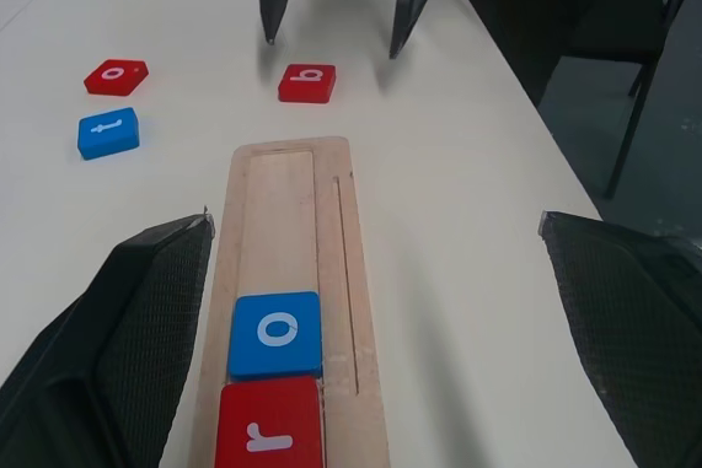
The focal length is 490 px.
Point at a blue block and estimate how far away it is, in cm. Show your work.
Position in the image: (274, 332)
Endpoints: (232, 338), (320, 333)
Span in pixels = √((320 - 232)² + (338 - 333)²) = 88 px
True span ≈ 2.9 cm
Depth = focal length × true span / span in pixels = 490 × 2.9 / 88 = 16.1 cm
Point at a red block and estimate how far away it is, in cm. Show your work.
Position in the image: (269, 418)
Endpoints: (218, 428), (320, 428)
Span in pixels = 320 - 218 = 102 px
True span ≈ 2.8 cm
Depth = focal length × true span / span in pixels = 490 × 2.8 / 102 = 13.5 cm
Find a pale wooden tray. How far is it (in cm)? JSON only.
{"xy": [291, 232], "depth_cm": 20.0}
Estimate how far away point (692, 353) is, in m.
0.062
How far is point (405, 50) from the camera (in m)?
0.316
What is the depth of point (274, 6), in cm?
28.8
